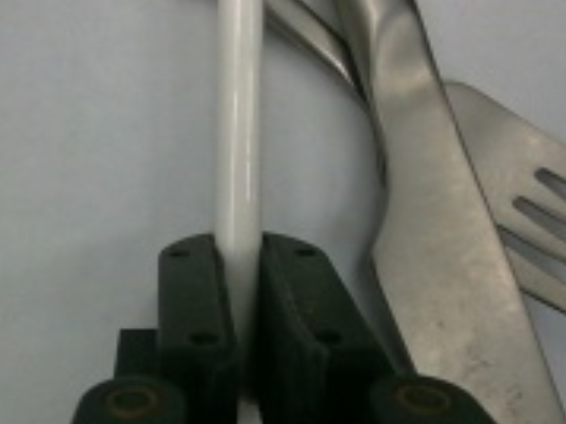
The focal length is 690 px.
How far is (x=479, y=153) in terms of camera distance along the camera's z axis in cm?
11.9

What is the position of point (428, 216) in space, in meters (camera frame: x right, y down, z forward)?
(0.022, 0.001, 0.112)

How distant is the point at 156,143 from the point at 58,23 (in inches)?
0.96

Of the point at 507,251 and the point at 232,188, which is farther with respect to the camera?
the point at 507,251

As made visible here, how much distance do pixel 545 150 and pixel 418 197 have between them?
25mm

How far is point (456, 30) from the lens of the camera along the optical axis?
119 millimetres

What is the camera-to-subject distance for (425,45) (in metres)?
0.111

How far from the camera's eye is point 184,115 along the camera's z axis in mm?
110

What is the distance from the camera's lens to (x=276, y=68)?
11.3cm

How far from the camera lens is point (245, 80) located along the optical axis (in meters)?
0.097

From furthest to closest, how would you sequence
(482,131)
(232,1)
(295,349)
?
(482,131) → (232,1) → (295,349)

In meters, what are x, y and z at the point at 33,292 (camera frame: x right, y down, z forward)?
(-0.040, 0.013, 0.106)

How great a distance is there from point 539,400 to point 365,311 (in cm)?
3.0

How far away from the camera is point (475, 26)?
4.71 inches

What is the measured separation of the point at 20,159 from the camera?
0.105 m

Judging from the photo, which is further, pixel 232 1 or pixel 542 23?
pixel 542 23

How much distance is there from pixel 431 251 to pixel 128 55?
0.187ft
